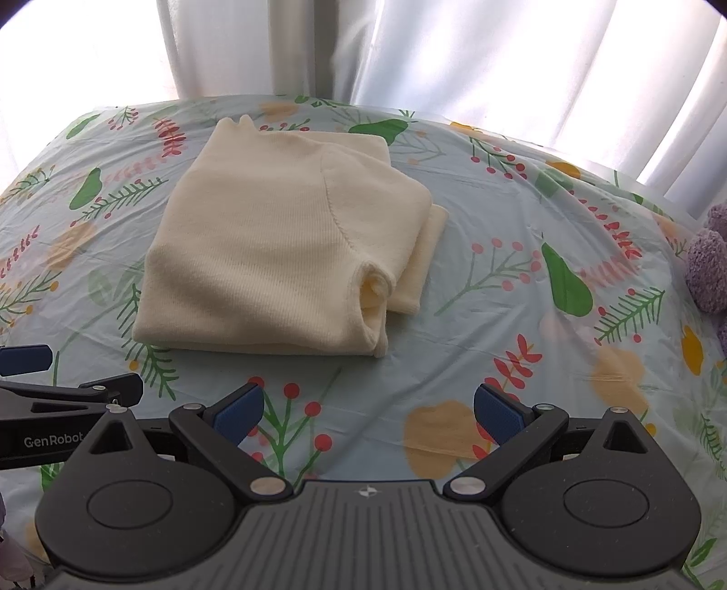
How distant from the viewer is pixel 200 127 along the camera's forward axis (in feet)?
1.280

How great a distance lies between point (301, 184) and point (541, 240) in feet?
0.809

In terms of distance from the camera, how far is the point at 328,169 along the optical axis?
283mm

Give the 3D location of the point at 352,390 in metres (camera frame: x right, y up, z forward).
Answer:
(-0.011, -0.057, 0.229)

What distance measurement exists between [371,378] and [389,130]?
0.326 meters

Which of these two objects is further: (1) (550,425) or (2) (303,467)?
(2) (303,467)

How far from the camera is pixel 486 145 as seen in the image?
398mm

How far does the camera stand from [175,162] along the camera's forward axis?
354 mm

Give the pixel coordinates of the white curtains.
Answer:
(499, 59)

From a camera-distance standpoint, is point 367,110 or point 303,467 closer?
point 303,467

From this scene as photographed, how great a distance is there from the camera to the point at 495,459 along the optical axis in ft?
0.214

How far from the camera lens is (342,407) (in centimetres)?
22.1

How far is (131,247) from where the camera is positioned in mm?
282

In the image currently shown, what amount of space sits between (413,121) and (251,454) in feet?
1.443

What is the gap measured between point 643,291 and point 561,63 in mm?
339

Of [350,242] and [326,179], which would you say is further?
[326,179]

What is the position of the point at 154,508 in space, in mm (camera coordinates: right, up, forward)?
(-36, -34, 41)

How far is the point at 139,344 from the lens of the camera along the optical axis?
0.763 ft
